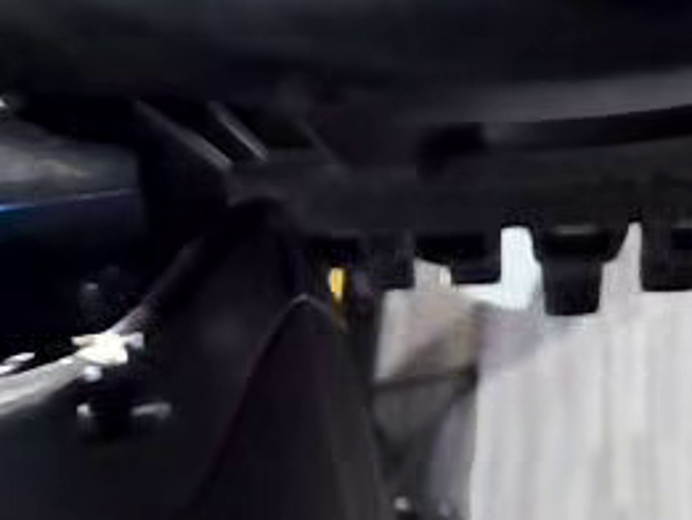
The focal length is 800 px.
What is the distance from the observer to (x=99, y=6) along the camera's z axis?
56 mm

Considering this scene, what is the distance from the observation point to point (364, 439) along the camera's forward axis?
0.252 ft

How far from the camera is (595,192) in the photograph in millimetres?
71

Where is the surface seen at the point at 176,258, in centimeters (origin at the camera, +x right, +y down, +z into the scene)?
(-1.3, 0.0, 6.3)

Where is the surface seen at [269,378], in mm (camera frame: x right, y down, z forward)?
(-6, 9, 63)

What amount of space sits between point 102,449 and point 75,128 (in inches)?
0.97

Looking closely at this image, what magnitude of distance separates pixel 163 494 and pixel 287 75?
0.098ft

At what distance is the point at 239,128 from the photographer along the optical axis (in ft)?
0.210

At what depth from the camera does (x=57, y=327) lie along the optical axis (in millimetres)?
66

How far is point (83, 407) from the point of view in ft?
0.170

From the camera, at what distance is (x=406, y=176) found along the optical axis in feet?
0.227

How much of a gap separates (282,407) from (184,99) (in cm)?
2.4

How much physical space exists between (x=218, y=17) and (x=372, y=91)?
0.011 m

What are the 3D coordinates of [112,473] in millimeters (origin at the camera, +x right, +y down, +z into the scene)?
(-15, 14, 53)

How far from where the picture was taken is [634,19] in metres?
0.053

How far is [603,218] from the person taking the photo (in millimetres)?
76
